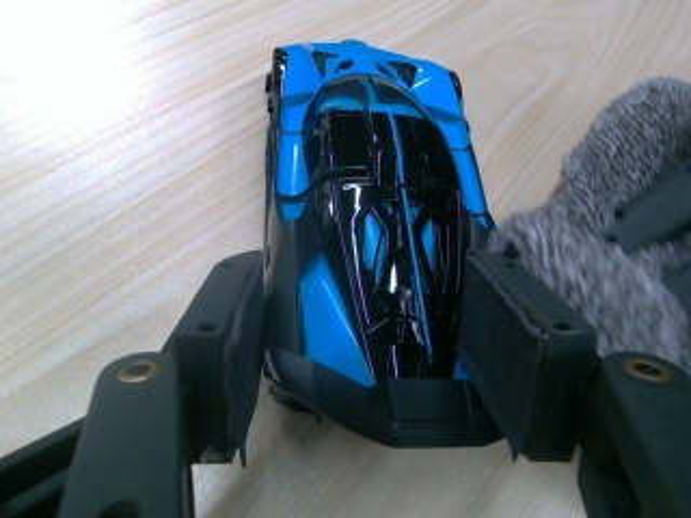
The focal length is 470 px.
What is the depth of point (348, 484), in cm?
11.6
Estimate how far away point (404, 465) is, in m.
0.12
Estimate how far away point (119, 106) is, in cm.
16.9
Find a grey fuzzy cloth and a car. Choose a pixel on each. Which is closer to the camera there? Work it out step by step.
Grey fuzzy cloth: pixel (644, 134), depth ≈ 14.2 cm
Car: pixel (378, 219), depth ≈ 10.0 cm
Compare the depths: 10.0 < 14.2
Closer to the camera: car
